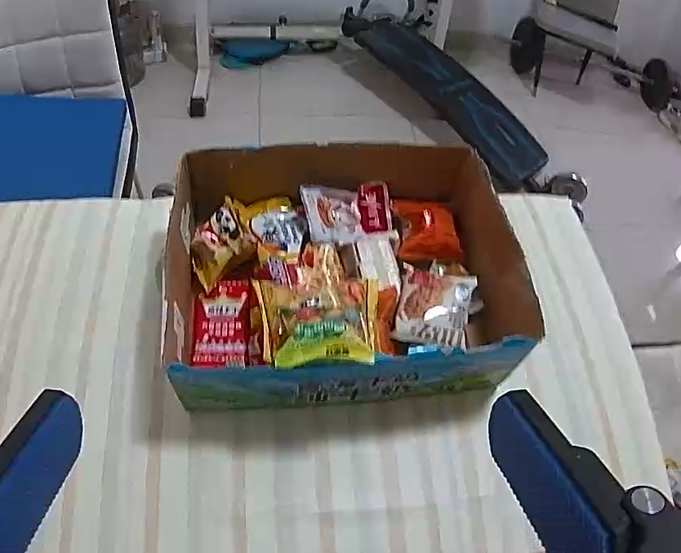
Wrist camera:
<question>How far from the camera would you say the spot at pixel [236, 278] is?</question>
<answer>~52.2 cm.</answer>
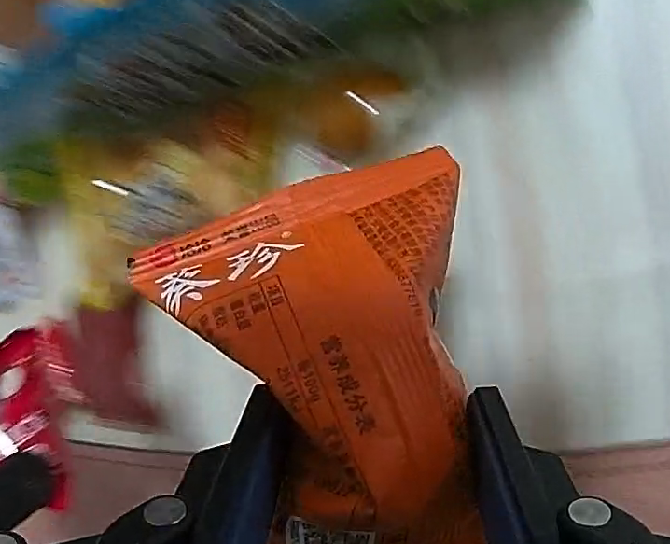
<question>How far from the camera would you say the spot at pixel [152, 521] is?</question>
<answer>~7.6 cm.</answer>
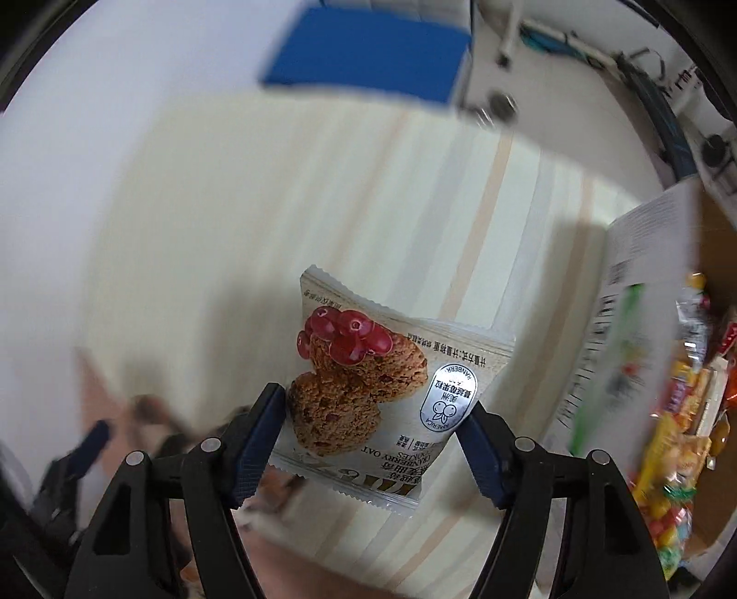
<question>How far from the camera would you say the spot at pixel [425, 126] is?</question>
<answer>~17.8 cm.</answer>
